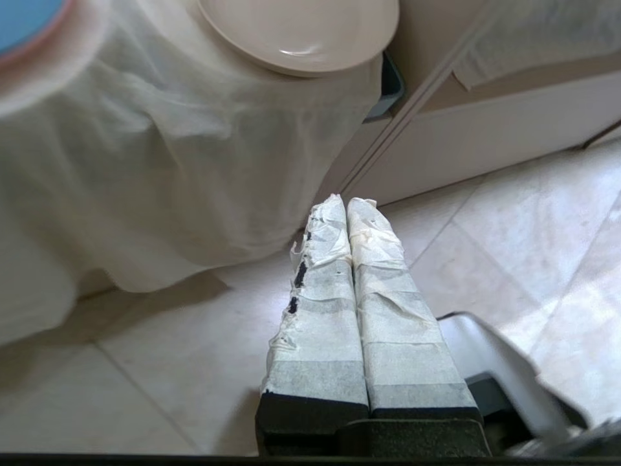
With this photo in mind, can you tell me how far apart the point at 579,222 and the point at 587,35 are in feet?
1.960

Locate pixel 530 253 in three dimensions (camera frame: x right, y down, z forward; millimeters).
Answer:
(529, 50, 1009)

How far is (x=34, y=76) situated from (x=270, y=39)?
7.71 inches

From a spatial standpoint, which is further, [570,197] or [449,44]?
[570,197]

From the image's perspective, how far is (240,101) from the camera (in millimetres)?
377

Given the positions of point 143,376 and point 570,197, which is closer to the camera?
point 143,376

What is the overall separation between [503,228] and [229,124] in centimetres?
84.2

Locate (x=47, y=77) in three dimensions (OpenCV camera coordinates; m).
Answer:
(-0.194, -0.114, 0.310)

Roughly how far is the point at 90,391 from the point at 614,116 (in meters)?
1.235

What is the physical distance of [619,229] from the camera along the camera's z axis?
1117mm

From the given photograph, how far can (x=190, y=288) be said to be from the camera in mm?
769

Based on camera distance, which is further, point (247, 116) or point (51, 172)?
point (247, 116)

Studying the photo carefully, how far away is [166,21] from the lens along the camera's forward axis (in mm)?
366

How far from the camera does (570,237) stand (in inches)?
41.93

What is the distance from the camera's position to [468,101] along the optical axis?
1.830 ft

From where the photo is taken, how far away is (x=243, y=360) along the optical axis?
2.469ft

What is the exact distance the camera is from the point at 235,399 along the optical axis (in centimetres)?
72.6

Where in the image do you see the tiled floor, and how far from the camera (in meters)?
(543,226), 1.055 meters
